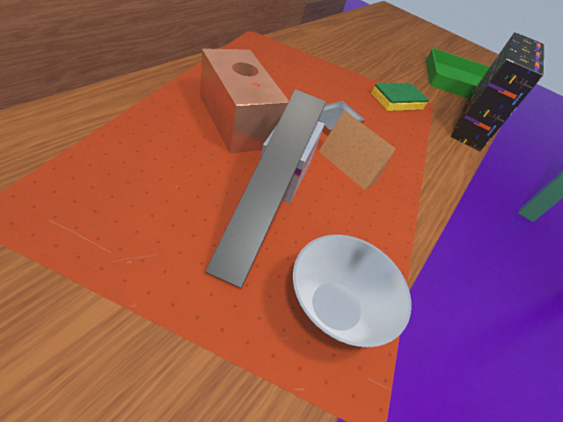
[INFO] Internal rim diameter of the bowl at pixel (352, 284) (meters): 0.113
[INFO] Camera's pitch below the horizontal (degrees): 47
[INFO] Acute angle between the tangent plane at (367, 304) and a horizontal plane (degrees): 53
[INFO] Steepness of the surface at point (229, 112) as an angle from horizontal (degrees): 90
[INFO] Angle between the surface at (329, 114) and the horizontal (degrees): 1
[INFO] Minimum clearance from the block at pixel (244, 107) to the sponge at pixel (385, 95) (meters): 0.273
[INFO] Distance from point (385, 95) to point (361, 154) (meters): 0.242
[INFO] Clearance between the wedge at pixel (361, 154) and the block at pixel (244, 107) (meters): 0.066
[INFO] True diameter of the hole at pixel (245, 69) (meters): 0.039
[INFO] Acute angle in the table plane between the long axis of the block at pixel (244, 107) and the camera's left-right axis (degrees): 65
